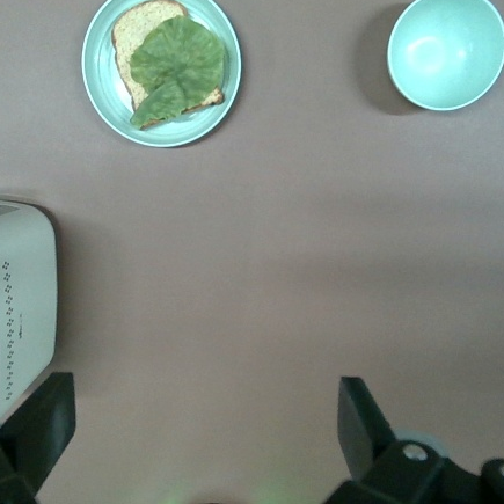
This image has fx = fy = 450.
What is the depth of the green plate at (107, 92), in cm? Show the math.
Actual size ≈ 19.8 cm
Edge pixels: (82, 63), (240, 63)
Apparent size = 240 - 82 = 158 px
Distance = focal length * actual size / apparent size = 450 * 19.8 / 158 = 56.4 cm
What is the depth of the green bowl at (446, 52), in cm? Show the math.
Actual size ≈ 13.4 cm
Edge pixels: (395, 23), (498, 74)
Apparent size = sqrt((498 - 395)^2 + (74 - 23)^2) = 115 px
Distance = focal length * actual size / apparent size = 450 * 13.4 / 115 = 52.4 cm
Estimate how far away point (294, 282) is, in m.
0.629
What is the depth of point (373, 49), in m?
0.568
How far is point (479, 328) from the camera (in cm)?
63.3
